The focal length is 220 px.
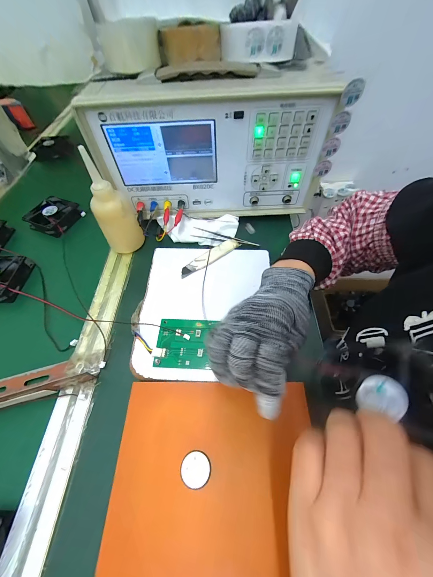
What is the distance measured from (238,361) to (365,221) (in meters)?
0.252

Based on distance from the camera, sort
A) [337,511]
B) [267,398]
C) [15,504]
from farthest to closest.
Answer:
[15,504]
[267,398]
[337,511]

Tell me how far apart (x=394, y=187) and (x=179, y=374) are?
69.9 cm

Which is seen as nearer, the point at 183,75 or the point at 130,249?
the point at 183,75

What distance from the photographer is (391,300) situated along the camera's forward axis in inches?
34.34

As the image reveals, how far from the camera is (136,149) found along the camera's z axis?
0.332 metres

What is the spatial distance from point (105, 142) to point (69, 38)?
0.224 meters

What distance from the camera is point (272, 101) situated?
0.922 feet

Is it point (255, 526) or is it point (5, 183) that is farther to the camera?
point (5, 183)

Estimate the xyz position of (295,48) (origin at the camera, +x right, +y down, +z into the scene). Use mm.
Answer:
(132, -399, 368)

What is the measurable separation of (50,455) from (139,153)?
0.408m

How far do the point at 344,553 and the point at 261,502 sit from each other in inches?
5.63

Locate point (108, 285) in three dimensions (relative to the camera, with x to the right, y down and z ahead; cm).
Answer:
(-17.9, -0.6, 36.9)

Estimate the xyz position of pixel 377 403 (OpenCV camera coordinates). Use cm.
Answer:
(11.7, 8.4, 16.1)

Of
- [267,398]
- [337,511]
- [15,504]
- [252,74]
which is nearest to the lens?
[337,511]

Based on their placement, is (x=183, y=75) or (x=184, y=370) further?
(x=183, y=75)

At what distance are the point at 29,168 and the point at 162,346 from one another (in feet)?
2.148

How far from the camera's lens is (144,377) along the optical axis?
272 millimetres

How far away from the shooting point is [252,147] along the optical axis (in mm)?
327

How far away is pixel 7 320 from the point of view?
1.217 feet

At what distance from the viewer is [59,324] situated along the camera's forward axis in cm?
33.4

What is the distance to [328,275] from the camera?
296 mm

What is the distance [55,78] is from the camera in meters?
0.419
